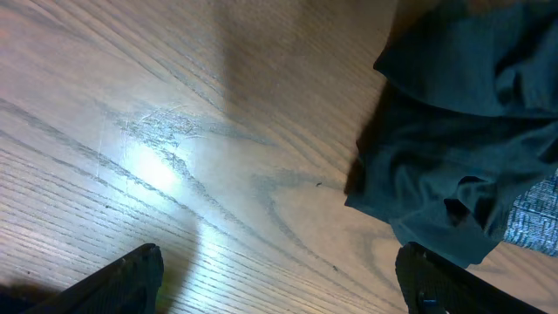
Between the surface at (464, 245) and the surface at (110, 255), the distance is 11.7 in.
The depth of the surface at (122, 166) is 8.4 in.
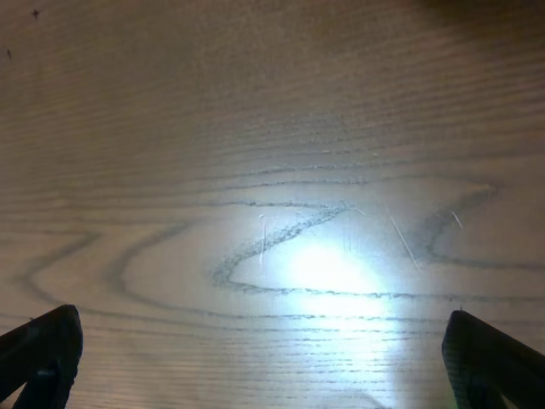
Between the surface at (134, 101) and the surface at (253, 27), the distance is 3.8 in.
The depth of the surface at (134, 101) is 9.8 in.
